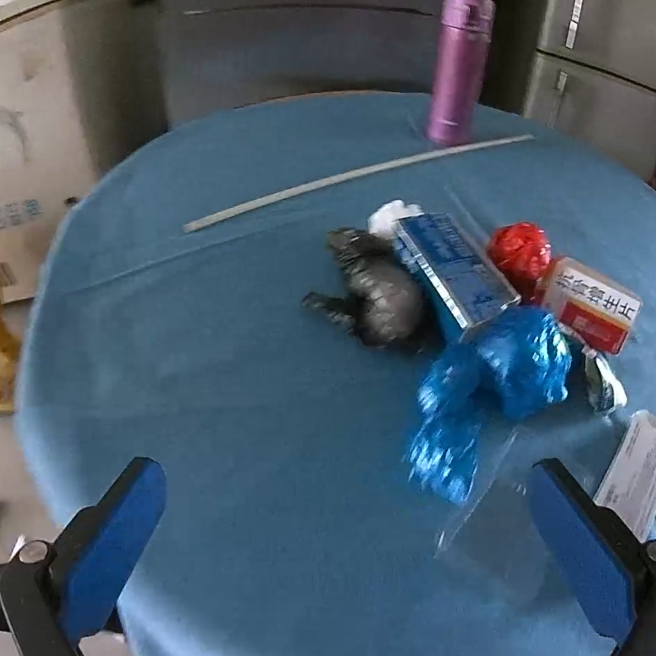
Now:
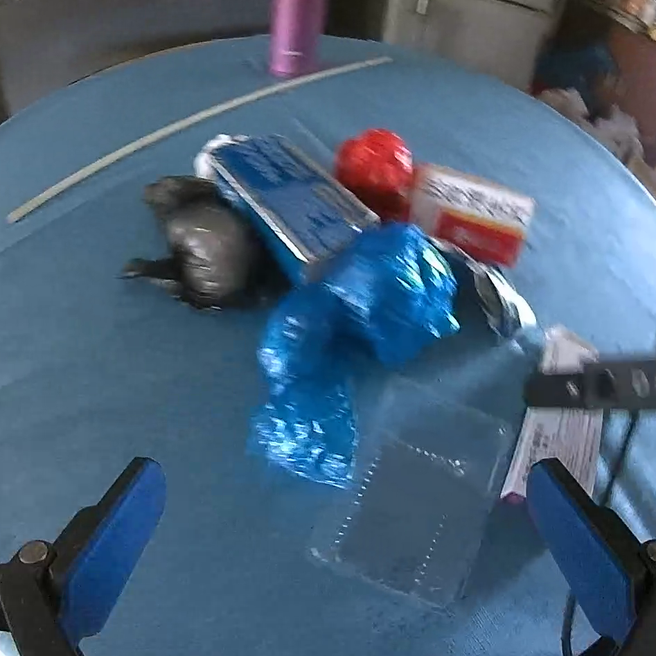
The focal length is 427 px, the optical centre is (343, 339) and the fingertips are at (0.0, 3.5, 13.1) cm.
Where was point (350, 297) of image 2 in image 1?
[494, 361]
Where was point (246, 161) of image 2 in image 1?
[425, 234]
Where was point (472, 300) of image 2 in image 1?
[579, 377]
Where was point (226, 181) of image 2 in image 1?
[407, 248]
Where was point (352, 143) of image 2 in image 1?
[506, 232]
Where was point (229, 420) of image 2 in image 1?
[379, 438]
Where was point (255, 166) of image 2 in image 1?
[431, 240]
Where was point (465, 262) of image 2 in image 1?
[580, 346]
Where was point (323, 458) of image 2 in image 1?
[449, 479]
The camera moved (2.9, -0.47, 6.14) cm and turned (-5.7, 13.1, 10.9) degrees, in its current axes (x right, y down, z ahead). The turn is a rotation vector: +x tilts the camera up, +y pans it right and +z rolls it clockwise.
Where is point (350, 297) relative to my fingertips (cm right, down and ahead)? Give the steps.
In image 1: (494, 361)
Lens distortion: too large to triangulate
Depth by eye ≈ 19.1 cm
Right of the camera = (x − centre x) × depth ÷ focal length = (350 − 343) × 19.1 ÷ 427 = 0.3 cm
Down from the camera = (y − centre y) × depth ÷ focal length = (297 − 339) × 19.1 ÷ 427 = -1.9 cm
Offset = (right, down, depth) − fingertips = (0.3, -1.9, 19.1) − (0.0, 3.5, 13.1) = (0.3, -5.4, 6.0) cm
If I closed now, would that point be between the fingertips? no
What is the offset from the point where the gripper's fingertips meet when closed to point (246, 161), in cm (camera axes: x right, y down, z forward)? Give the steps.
In image 1: (425, 234)
Lens distortion: too large to triangulate
Depth by eye ≈ 21.9 cm
Right of the camera ≈ -5.4 cm
Down from the camera ≈ -9.9 cm
Offset = (right, down, depth) − fingertips = (-5.4, -9.9, 21.9) − (0.0, 3.5, 13.1) = (-5.4, -13.4, 8.8) cm
If I closed now, would that point be between the fingertips? no
